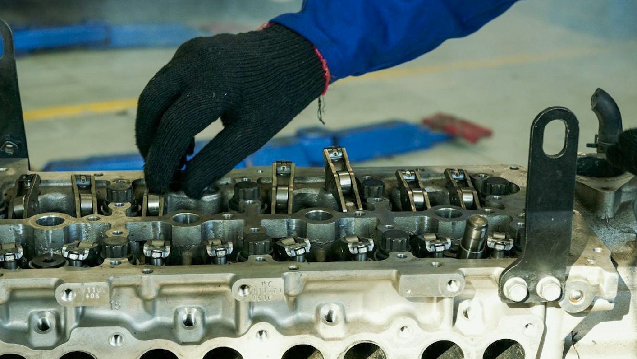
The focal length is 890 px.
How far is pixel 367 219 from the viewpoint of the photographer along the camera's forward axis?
138cm

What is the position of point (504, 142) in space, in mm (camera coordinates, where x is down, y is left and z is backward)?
(-210, -1069, -5138)

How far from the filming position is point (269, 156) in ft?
10.5

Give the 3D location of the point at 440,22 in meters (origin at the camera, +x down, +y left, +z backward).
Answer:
(-0.32, -0.25, -1.82)

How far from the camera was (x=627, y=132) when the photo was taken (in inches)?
48.5

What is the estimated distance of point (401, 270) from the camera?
47.3 inches

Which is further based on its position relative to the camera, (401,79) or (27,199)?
(401,79)

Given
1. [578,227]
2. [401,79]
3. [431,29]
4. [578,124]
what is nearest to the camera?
[578,124]

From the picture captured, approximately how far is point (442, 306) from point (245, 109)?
51 cm

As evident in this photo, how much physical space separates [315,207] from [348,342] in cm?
27

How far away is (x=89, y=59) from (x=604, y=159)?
569cm

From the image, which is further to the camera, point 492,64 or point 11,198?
point 492,64

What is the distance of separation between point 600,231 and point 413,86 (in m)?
4.93

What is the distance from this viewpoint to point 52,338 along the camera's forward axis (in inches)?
46.8

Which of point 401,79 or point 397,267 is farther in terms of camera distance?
point 401,79

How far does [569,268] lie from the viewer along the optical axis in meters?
1.20

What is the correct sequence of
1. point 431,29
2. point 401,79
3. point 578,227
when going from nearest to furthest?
point 578,227, point 431,29, point 401,79

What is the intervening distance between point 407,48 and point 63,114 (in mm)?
4094

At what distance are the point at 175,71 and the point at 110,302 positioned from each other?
0.45m

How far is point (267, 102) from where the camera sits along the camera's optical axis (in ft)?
5.04

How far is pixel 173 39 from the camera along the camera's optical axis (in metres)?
6.74

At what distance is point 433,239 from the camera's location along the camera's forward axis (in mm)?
1305

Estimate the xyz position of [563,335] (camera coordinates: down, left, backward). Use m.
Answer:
(0.22, -0.35, -1.25)
